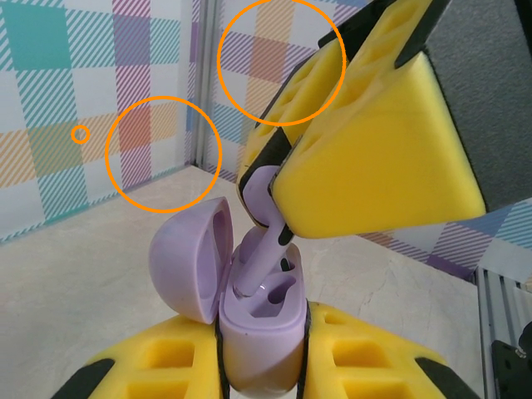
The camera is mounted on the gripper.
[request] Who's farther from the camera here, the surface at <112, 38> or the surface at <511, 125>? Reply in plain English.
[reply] The surface at <112, 38> is further.
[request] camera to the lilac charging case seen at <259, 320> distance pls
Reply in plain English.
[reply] It's 6.8 centimeters away.
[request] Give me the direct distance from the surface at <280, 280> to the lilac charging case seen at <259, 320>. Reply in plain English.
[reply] Around 1.6 centimeters.
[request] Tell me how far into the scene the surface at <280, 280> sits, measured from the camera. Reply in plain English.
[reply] The surface at <280, 280> sits about 8.2 centimeters away.
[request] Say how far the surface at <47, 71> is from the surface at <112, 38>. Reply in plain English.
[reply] The distance is about 13.9 centimeters.
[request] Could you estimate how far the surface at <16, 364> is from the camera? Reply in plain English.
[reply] The camera is 36.3 centimeters from the surface at <16, 364>.
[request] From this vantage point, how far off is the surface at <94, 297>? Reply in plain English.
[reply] 45.8 centimeters from the camera.
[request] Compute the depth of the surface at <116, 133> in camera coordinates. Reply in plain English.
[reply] 67.8 centimeters or so.
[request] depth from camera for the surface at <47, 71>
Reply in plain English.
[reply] It's about 51.8 centimeters away.
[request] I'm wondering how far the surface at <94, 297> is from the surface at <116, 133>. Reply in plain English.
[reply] The distance is about 36.0 centimeters.
